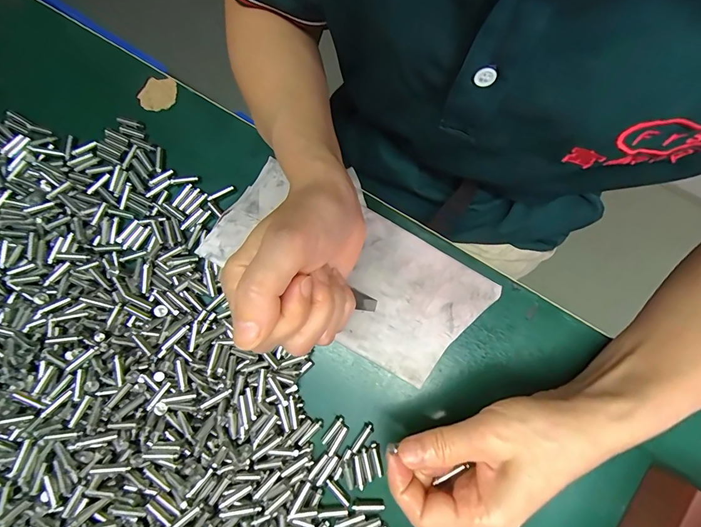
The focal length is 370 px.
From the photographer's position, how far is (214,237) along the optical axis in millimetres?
258

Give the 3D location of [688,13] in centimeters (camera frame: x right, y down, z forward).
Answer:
(11.9, -8.8, 12.8)

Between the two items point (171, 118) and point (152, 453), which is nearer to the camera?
point (152, 453)

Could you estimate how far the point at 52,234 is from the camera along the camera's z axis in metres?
0.271

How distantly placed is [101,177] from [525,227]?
38.5cm

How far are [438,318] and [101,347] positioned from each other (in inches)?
8.90

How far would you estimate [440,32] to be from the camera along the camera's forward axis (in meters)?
0.180

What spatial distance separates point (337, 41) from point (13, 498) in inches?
14.64

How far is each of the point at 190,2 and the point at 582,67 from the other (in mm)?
1151

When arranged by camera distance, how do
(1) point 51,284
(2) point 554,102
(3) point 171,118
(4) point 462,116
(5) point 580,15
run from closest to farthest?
1. (5) point 580,15
2. (2) point 554,102
3. (4) point 462,116
4. (1) point 51,284
5. (3) point 171,118

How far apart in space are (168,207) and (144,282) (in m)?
0.058

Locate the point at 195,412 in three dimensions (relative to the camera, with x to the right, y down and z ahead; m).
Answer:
(-0.099, 0.096, 0.238)

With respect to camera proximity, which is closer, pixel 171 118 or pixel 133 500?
pixel 133 500

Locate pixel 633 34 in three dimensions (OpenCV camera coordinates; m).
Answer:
(0.109, -0.088, 0.140)

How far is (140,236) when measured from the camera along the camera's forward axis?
27.3 centimetres

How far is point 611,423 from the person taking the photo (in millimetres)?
186

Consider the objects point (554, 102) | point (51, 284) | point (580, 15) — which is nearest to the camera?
point (580, 15)

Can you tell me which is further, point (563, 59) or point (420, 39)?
point (420, 39)

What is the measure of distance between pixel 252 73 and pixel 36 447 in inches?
11.10

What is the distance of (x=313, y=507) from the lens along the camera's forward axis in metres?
0.241

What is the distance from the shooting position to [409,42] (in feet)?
0.636

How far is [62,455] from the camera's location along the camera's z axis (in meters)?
0.223

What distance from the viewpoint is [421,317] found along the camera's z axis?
25.7 cm
